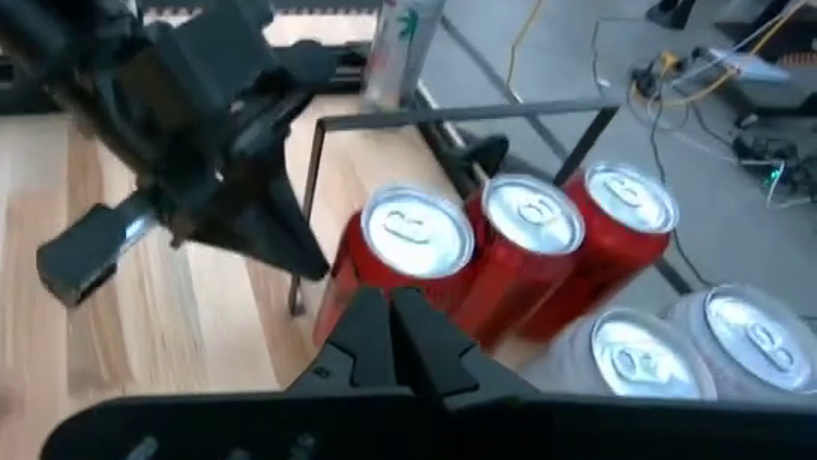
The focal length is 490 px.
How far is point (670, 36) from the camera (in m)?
3.09
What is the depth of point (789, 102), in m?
2.53
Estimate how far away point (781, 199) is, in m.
2.13
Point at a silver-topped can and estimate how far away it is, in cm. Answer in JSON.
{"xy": [754, 341], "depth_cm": 21.7}
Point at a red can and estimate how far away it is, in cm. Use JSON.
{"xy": [407, 235], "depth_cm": 22.2}
